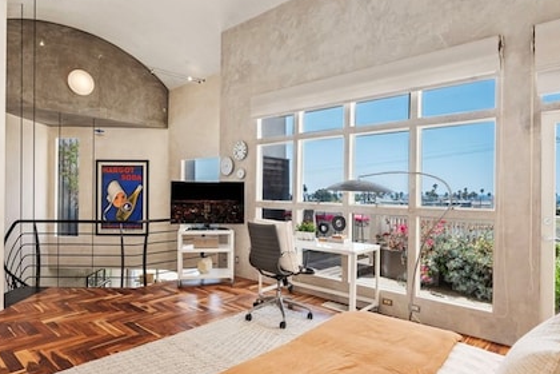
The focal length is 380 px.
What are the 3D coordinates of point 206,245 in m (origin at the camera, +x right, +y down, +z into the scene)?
(-1.12, 0.86, 5.67)

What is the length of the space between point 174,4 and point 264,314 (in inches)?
165

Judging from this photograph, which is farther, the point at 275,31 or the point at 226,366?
the point at 275,31

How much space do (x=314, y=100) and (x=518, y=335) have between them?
303cm

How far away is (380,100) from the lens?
425cm

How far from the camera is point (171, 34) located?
19.6ft

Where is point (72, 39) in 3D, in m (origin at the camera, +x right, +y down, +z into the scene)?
(-3.52, -2.50, 6.20)

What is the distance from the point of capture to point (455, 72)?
3.49 meters

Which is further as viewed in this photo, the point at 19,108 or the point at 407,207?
the point at 19,108

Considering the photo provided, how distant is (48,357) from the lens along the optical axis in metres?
2.83

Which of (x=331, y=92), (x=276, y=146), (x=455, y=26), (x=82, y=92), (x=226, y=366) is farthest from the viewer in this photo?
(x=82, y=92)

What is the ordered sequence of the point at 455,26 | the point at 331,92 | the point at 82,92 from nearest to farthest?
the point at 455,26, the point at 331,92, the point at 82,92

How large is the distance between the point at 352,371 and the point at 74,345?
2.59 meters

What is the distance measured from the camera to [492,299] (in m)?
3.44

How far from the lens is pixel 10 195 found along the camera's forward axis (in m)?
6.06

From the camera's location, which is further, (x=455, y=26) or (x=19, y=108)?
(x=19, y=108)

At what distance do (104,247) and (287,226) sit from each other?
5226mm

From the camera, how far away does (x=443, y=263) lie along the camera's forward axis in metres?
3.85

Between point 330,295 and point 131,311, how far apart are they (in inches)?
89.3

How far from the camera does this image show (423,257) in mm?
3936

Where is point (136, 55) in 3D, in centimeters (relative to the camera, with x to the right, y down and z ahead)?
(-271, -248, 695)

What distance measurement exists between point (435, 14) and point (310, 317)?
3.16 meters

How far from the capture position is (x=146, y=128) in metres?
7.55
